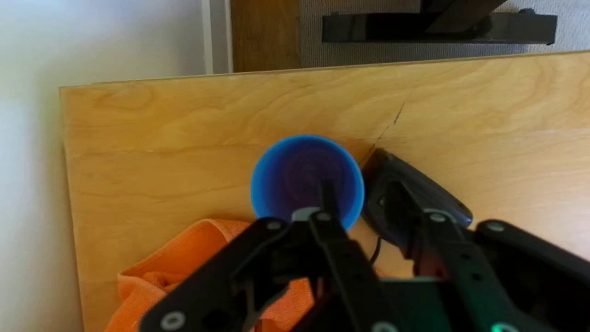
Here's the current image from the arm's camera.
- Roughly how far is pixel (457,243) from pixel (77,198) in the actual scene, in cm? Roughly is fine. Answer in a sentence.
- Between pixel (457,243) and pixel (77,198), the distance is 37 cm.
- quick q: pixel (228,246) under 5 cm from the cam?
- no
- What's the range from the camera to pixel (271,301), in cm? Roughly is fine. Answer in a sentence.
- Relative to the camera, pixel (271,301) sits at a depth of 12 cm.
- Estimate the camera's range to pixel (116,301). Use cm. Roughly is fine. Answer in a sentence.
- In this image, the depth of pixel (116,301) is roughly 36 cm.
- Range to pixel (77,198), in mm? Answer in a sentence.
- In this image, the depth of pixel (77,198) is roughly 351 mm.
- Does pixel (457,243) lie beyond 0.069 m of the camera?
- yes
